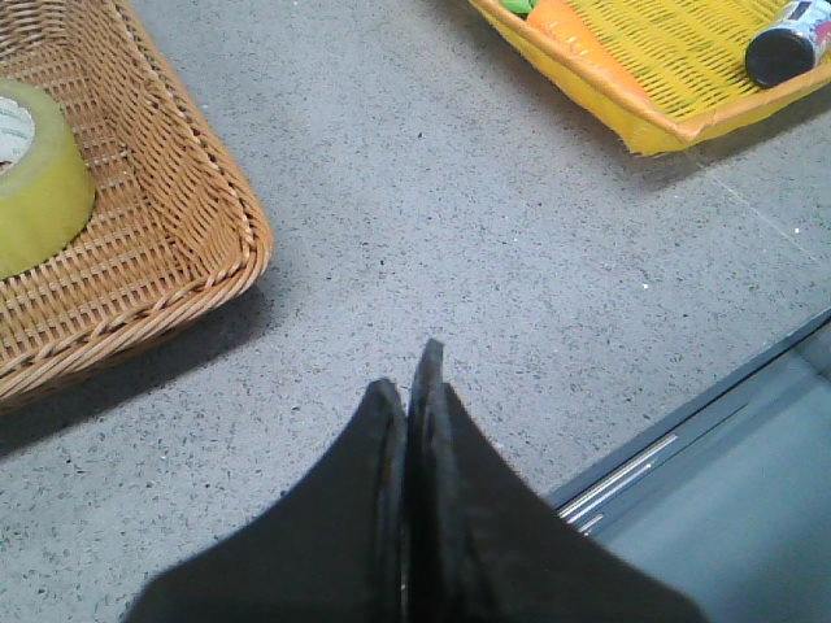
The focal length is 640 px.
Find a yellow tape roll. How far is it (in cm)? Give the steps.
Pixel: (47, 188)
Edges: (47, 95), (47, 257)
Apparent size = 257 - 95 = 162 px
Real size ≈ 8.8 cm
Depth = focal length * real size / apparent size = 640 * 8.8 / 162 = 34.8 cm
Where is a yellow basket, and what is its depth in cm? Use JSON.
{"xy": [682, 46], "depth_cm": 51.5}
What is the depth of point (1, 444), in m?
0.300
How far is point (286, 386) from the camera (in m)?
0.326
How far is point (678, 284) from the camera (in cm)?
37.8
